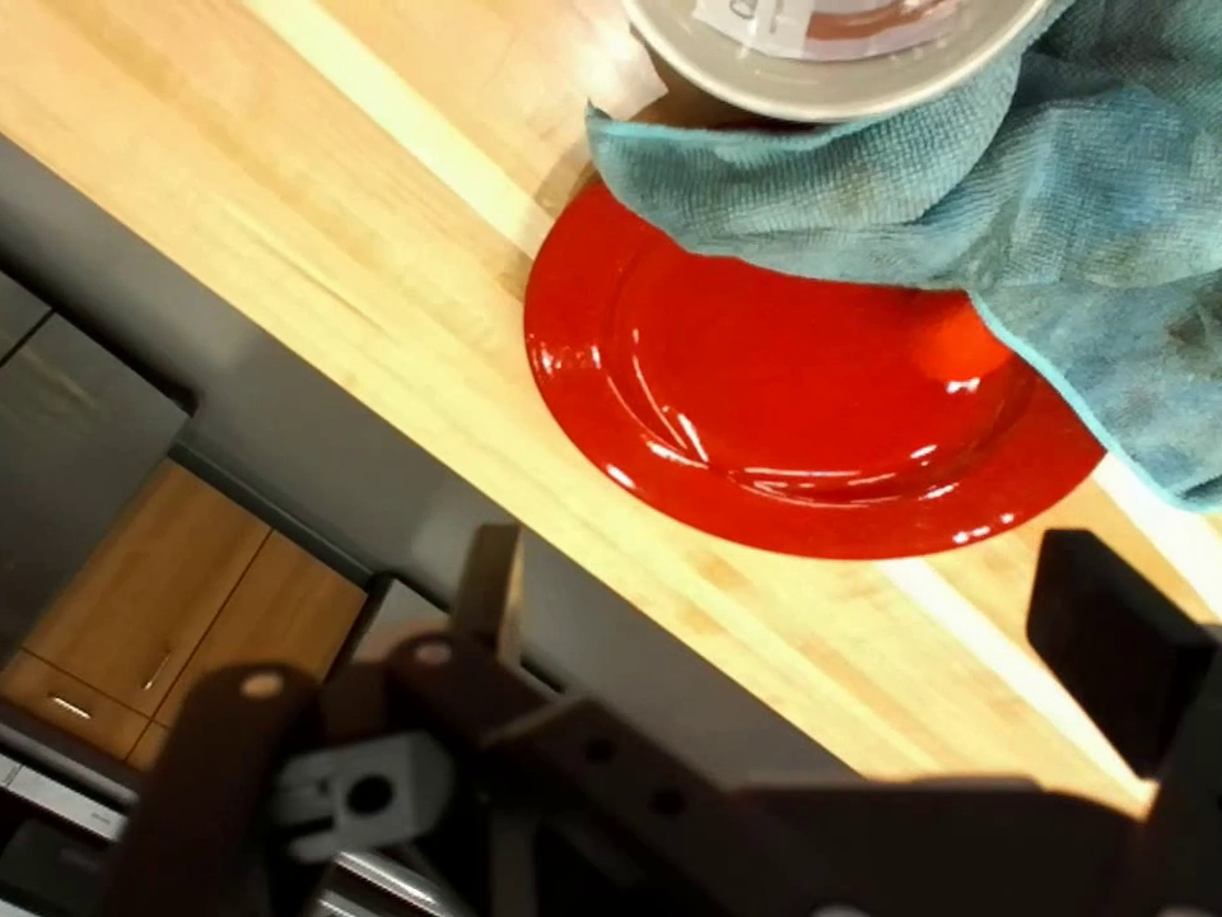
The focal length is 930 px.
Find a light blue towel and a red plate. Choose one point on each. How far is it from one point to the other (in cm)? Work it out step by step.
Light blue towel: pixel (1153, 229), depth ≈ 27.8 cm
Red plate: pixel (810, 408), depth ≈ 45.0 cm
Offset in the image plane ≈ 7.8 cm
Depth offset = 45.0 − 27.8 = 17.2 cm
Distance = √(offset in the image plane² + depth offset²) = √(7.8² + 17.2²) = 18.9 cm
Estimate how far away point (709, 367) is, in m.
0.449
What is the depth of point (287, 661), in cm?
255.5
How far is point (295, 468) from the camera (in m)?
2.513
